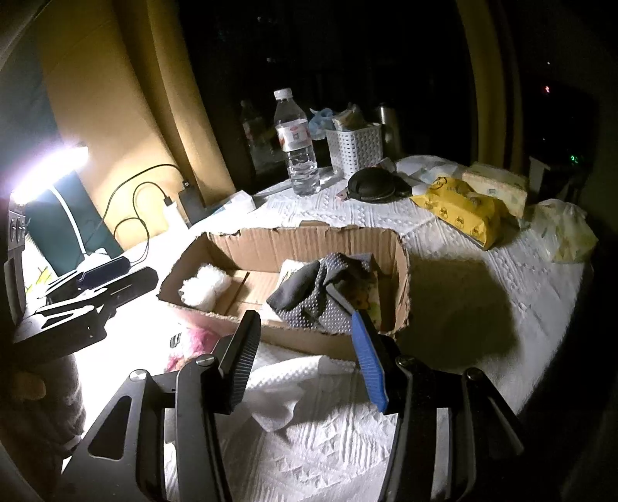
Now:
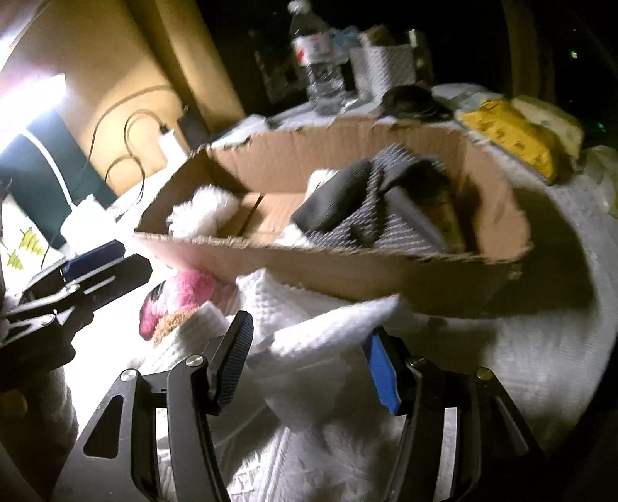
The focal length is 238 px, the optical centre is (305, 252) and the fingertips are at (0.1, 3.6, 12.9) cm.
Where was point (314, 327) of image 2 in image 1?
[282, 367]
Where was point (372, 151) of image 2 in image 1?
[326, 248]
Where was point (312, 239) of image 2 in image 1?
[279, 315]
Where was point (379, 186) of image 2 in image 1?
[322, 282]
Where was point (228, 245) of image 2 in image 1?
[225, 318]
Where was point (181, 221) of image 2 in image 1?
[190, 293]
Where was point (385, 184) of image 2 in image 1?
[326, 281]
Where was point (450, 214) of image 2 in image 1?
[374, 296]
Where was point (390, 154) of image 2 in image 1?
[330, 260]
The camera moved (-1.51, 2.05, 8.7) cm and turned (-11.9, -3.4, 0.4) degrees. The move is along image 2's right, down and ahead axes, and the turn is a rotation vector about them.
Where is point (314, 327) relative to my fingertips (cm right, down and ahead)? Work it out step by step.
In image 1: (282, 367)
Lens distortion: too large to triangulate
Depth by eye ≈ 10.6 cm
Right of the camera ≈ 0.4 cm
Down from the camera ≈ 3.5 cm
Offset = (right, down, depth) - fingertips = (0.4, 3.5, 10.6) - (0.1, 3.6, 12.9) = (0.3, -0.1, -2.3) cm
Is that point where the fingertips would close? yes
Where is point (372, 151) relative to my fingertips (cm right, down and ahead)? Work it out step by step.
In image 1: (326, 248)
Lens distortion: too large to triangulate
Depth by eye ≈ 17.9 cm
Right of the camera ≈ 5.5 cm
Down from the camera ≈ -8.3 cm
Offset = (right, down, depth) - fingertips = (5.5, -8.3, 17.9) - (0.1, 3.6, 12.9) = (5.4, -11.9, 5.0) cm
Is that point where the fingertips would close? no
